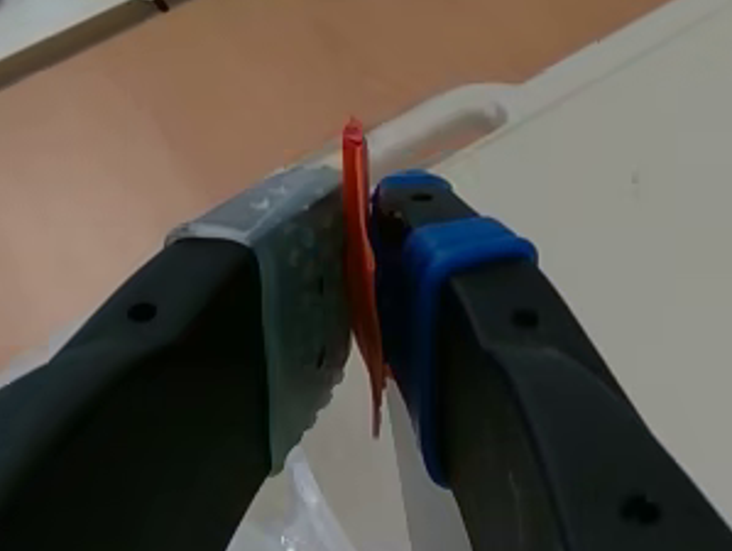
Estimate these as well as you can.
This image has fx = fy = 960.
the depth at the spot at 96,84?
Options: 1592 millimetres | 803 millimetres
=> 803 millimetres
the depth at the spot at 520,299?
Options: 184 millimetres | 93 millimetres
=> 93 millimetres
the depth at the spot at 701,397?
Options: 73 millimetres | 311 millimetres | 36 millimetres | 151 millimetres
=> 311 millimetres
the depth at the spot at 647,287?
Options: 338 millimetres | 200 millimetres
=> 338 millimetres
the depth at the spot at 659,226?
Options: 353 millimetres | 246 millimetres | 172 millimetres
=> 353 millimetres
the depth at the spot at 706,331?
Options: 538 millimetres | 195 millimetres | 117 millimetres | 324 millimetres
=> 324 millimetres
